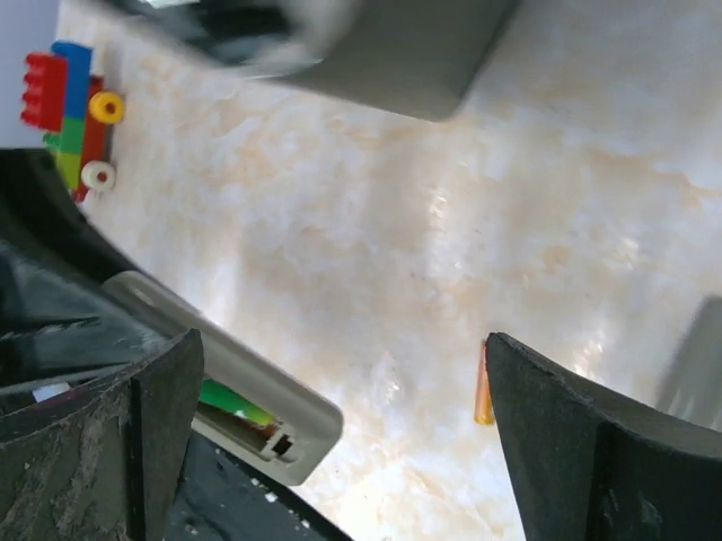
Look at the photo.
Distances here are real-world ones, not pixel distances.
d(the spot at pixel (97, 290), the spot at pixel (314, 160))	16 cm
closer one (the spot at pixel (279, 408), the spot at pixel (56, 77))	the spot at pixel (279, 408)
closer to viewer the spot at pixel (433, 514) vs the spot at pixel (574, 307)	the spot at pixel (574, 307)
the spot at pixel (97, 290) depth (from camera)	20 cm
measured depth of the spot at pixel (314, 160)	32 cm
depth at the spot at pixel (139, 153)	44 cm
